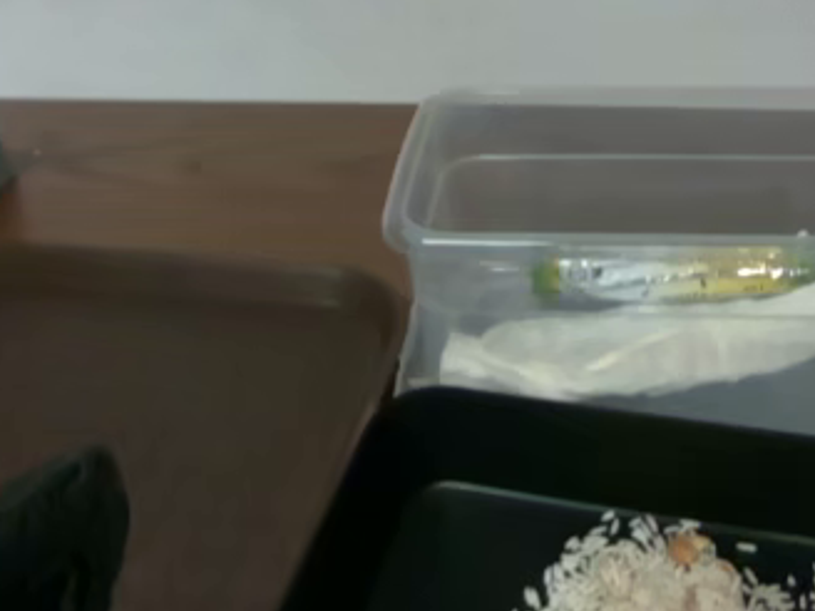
<question>Sideways adjustment for the black tray at [488, 473]? Use cm.</question>
<answer>1.0 cm left</answer>
<question>If the hand keeps moving straight where it points, how far until the fingertips are level with the black tray at [488, 473]?
A) 140.1 cm B) 68.4 cm C) 33.4 cm D) 16.3 cm</question>
<answer>D) 16.3 cm</answer>
